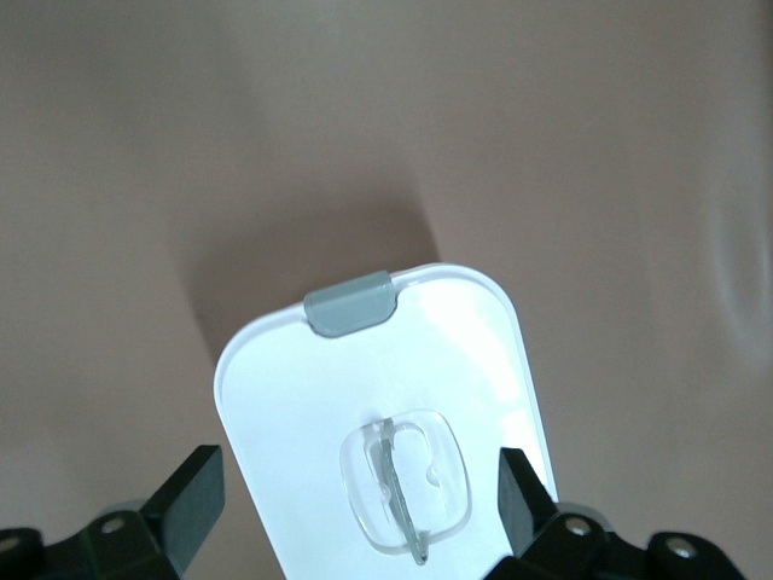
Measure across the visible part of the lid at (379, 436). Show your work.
Physical size ≈ 23.8 cm
Opposite edges: (241, 468), (535, 400)
Size in pixels = √((535 − 241)² + (468 − 400)²) = 302 px
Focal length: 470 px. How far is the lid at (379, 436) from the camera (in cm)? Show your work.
Distance = focal length × physical size ÷ size in pixels = 470 × 23.8 ÷ 302 = 37.0 cm
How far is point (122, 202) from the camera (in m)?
0.44
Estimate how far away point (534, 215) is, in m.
0.50
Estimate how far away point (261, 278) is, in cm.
47.4
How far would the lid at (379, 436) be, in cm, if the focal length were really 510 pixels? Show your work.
Distance = focal length × physical size ÷ size in pixels = 510 × 23.8 ÷ 302 = 40.2 cm
